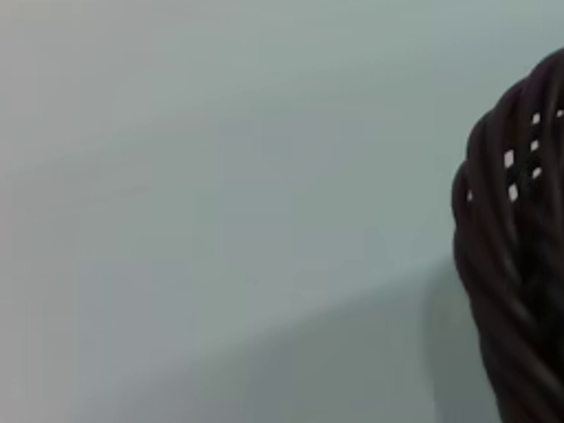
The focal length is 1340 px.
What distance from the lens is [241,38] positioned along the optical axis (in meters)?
0.47

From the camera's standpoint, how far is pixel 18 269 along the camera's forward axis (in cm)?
43.7

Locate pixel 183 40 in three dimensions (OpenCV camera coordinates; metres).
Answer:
(-0.033, -0.059, 0.470)

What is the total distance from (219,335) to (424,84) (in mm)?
109

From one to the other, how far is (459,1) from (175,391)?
0.16 meters

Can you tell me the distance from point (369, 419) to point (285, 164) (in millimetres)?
93

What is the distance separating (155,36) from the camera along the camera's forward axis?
1.553ft

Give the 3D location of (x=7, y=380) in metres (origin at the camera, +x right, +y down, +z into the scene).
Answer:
(-0.082, 0.051, 0.419)

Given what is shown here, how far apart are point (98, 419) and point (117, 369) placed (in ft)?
0.05

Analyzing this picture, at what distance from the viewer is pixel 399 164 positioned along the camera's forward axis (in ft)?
1.42

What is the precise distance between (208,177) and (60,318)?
65 mm

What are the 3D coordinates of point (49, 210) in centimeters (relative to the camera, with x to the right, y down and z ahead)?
(-7.5, 0.0, 44.6)

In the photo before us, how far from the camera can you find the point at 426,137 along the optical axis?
43.5cm

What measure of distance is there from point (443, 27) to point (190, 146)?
9.4cm

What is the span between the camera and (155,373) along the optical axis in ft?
1.35

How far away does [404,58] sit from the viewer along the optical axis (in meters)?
0.45

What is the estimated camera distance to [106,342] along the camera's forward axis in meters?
0.42

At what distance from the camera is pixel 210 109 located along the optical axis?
1.490ft
